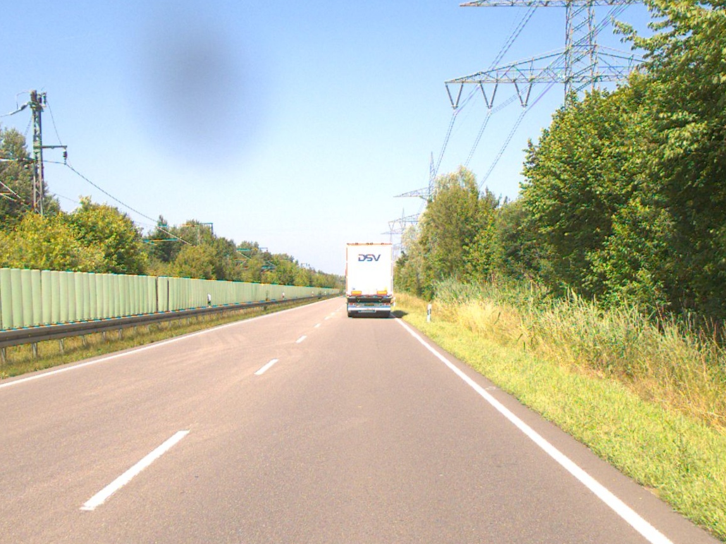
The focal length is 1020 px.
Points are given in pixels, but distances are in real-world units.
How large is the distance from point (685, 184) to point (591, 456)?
9353mm

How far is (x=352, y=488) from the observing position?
7946 mm

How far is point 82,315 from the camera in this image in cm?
2642

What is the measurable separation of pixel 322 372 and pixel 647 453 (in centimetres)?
1048

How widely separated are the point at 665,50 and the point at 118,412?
35.3 ft

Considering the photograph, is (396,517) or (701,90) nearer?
(396,517)

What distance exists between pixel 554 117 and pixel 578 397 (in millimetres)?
18700

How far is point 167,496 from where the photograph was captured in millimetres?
7666

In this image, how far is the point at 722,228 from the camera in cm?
1762

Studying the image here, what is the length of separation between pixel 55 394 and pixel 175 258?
49.9 metres

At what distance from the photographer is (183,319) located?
4223cm

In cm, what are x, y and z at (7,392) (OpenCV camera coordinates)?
(-540, 175, 1559)

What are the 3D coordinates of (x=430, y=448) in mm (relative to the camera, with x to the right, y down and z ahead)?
(671, 1662, 10054)

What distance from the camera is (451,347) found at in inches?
1043

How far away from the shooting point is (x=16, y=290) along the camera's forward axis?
21.8 metres

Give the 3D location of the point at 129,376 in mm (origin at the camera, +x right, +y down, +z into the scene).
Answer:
(-4197, 1798, 18468)

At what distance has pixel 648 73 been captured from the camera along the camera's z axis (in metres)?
17.7

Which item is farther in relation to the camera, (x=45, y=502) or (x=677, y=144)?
(x=677, y=144)

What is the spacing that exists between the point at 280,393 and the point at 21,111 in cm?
4182

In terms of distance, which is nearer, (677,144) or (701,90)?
(677,144)

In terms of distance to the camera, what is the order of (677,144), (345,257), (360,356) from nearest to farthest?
(677,144)
(360,356)
(345,257)

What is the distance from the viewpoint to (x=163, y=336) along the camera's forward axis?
32655mm

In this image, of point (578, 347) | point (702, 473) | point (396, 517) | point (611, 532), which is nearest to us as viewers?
point (611, 532)
